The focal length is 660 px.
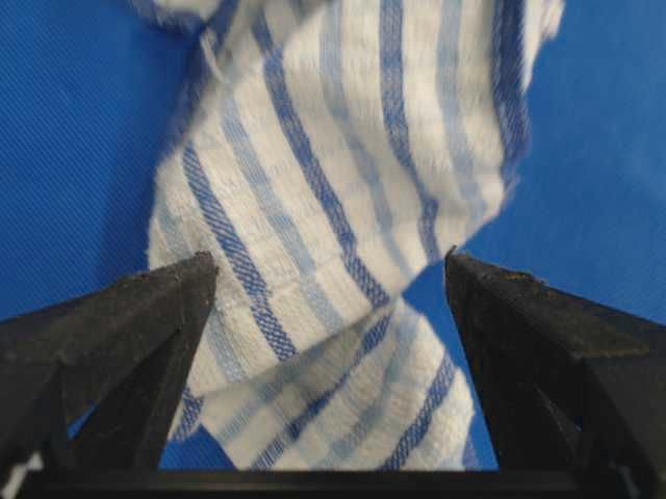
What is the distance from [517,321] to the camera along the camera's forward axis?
0.375ft

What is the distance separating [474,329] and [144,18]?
14.8cm

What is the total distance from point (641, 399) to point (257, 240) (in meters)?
0.112

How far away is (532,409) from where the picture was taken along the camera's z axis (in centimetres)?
12.9

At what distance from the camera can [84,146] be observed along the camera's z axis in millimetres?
209

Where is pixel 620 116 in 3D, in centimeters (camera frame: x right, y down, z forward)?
(9.2, -3.9, 20.3)

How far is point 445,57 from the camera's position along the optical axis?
0.180 metres

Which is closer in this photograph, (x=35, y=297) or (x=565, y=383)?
(x=565, y=383)

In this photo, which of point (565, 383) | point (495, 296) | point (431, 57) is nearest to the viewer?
point (565, 383)

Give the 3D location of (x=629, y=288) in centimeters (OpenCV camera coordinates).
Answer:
(9.0, 1.3, 19.2)

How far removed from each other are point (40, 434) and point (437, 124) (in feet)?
0.418

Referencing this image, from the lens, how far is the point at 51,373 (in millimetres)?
91

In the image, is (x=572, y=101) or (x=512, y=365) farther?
(x=572, y=101)

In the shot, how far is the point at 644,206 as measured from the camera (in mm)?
197

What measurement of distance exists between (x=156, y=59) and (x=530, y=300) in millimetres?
148

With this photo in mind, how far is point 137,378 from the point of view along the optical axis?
13.6 centimetres

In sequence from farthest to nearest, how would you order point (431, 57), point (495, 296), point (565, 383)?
point (431, 57)
point (495, 296)
point (565, 383)

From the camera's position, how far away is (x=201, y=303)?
0.154 metres

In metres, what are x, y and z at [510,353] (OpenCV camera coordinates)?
(0.034, 0.020, 0.119)

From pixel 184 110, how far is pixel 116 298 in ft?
0.319

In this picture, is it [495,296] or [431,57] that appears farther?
[431,57]

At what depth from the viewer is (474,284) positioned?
139 millimetres

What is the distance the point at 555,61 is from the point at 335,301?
105 mm
